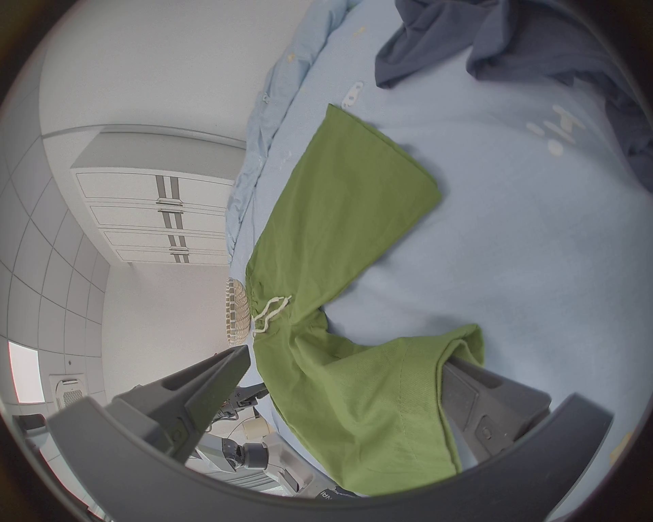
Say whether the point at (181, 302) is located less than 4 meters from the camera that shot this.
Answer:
Yes.
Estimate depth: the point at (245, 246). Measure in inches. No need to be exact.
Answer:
About 30 inches.
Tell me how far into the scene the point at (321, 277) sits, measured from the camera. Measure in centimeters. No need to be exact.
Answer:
About 20 centimeters.
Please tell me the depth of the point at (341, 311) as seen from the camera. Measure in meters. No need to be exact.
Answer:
About 0.20 meters.
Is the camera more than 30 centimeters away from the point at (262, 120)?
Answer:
Yes.
